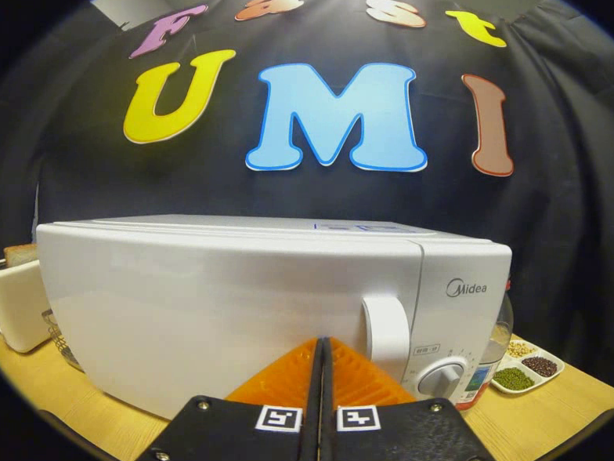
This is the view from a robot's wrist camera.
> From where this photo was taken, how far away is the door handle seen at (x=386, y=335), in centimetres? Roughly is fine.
Maybe 11 cm.
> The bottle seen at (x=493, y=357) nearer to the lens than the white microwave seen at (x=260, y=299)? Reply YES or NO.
NO
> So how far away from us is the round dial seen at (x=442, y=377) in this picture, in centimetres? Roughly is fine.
I'd say 13 cm.
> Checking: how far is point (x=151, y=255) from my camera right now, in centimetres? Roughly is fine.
Estimated at 13 cm.
